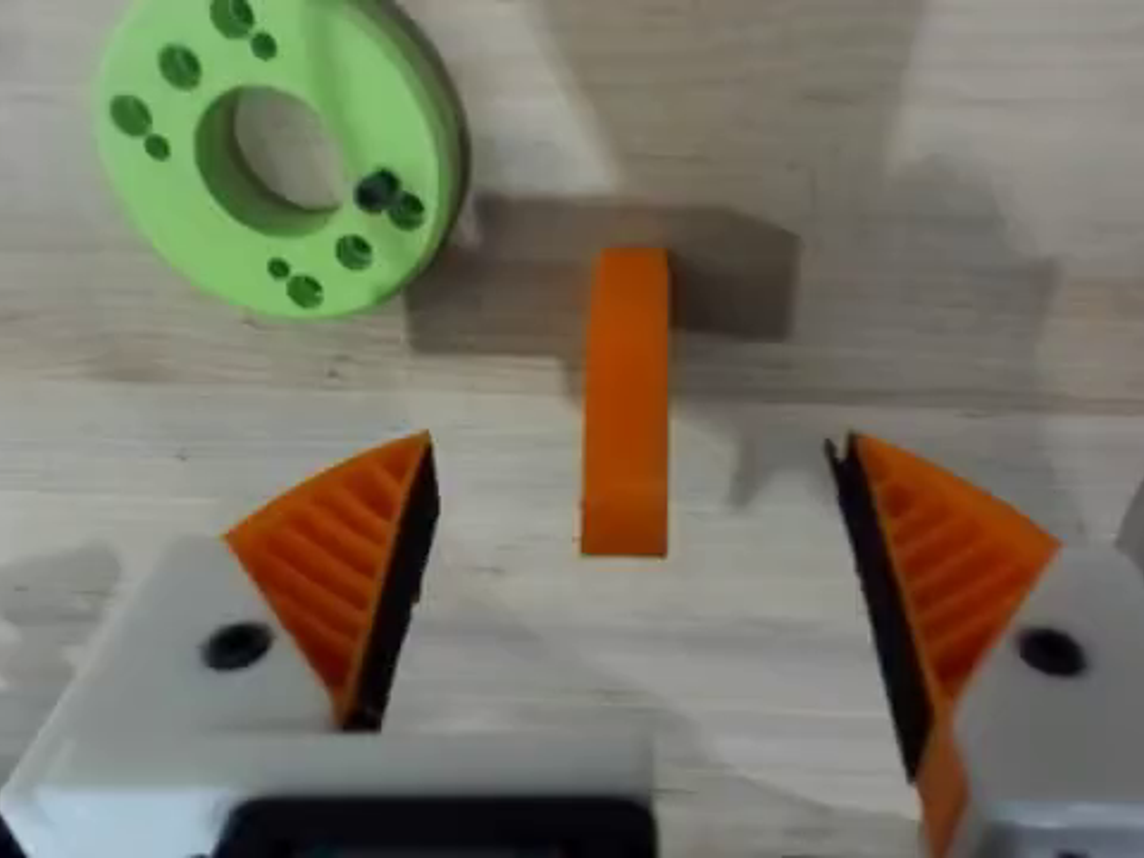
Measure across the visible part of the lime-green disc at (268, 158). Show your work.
Physical size ≈ 9.0 cm
Opposite edges: (103, 158), (461, 158)
Size in pixels = 461 - 103 = 358 px
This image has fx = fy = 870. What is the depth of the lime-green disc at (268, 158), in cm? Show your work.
Distance = focal length · physical size / size in pixels = 870 · 9.0 / 358 = 21.9 cm
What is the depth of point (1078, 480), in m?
0.28
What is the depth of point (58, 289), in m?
0.26
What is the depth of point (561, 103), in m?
0.23
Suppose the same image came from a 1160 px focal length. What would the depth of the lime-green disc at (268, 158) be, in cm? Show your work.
Distance = focal length · physical size / size in pixels = 1160 · 9.0 / 358 = 29.2 cm
